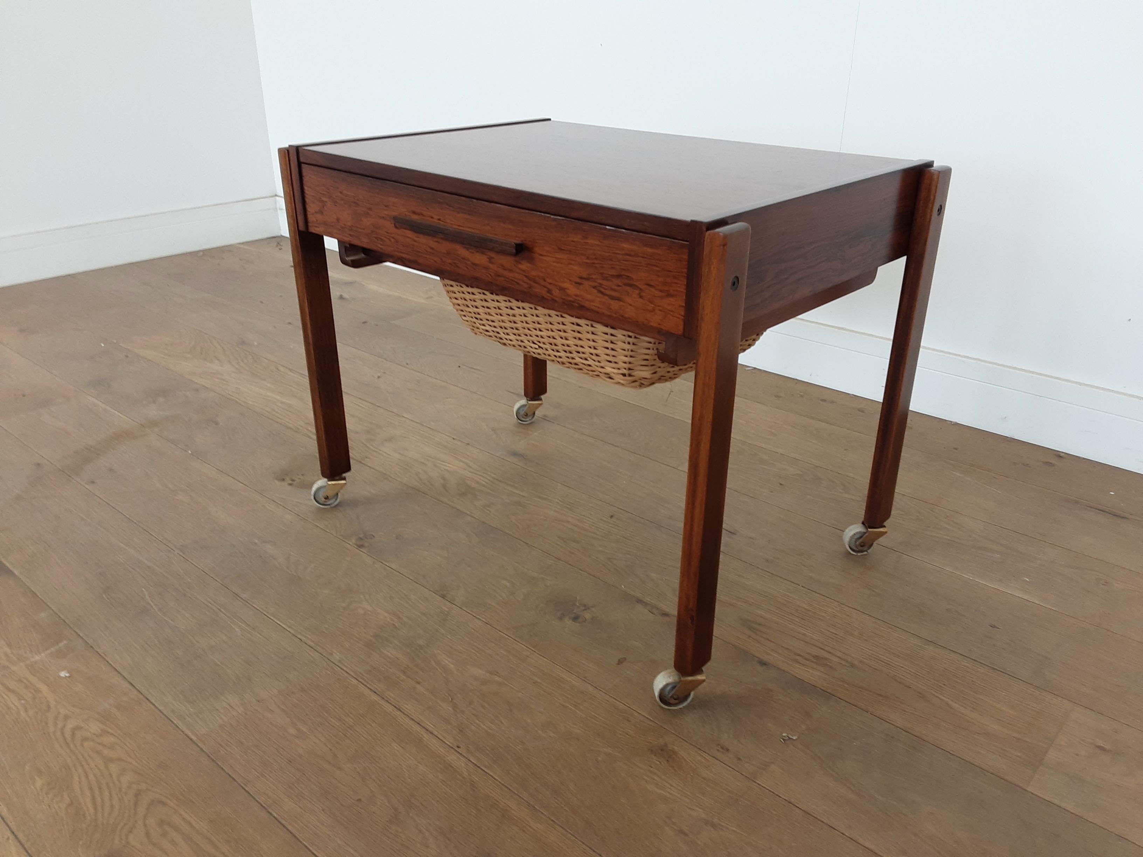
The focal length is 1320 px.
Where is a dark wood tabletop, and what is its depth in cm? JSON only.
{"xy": [606, 170], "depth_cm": 143.8}
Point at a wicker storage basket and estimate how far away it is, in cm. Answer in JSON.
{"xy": [567, 338], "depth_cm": 153.8}
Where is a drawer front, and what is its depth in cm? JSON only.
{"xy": [507, 250], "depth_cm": 137.1}
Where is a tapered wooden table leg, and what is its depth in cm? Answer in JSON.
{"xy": [706, 456], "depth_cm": 130.4}
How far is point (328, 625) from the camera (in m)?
1.535
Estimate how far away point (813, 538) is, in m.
1.720
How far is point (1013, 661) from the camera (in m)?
1.482
